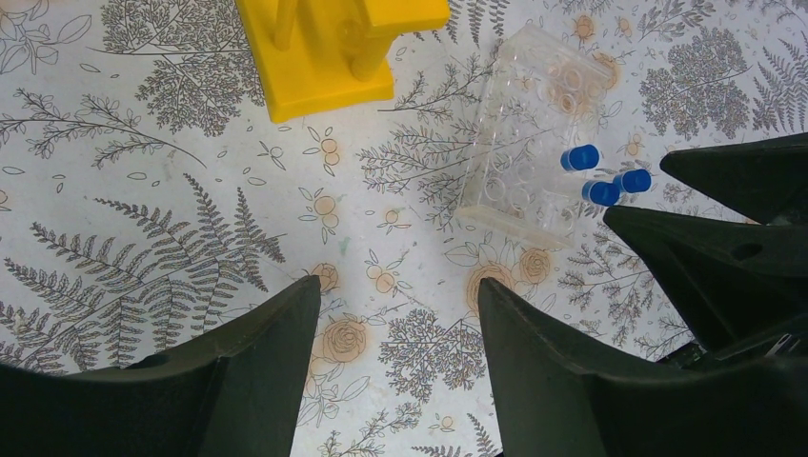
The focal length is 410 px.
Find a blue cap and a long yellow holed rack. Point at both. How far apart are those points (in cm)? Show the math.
Blue cap: pixel (632, 181), depth ≈ 22.1 cm
Long yellow holed rack: pixel (321, 40), depth ≈ 23.8 cm
Gap in the image plane ≈ 19.2 cm
Depth gap = 23.8 - 22.1 = 1.7 cm
Straight-line distance = √(gap in the image plane² + depth gap²) = √(19.2² + 1.7²) = 19.3 cm
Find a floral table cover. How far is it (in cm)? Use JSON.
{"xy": [180, 204], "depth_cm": 22.1}
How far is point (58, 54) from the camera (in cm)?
20.5
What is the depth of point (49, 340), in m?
0.198
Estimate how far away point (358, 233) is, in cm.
25.5
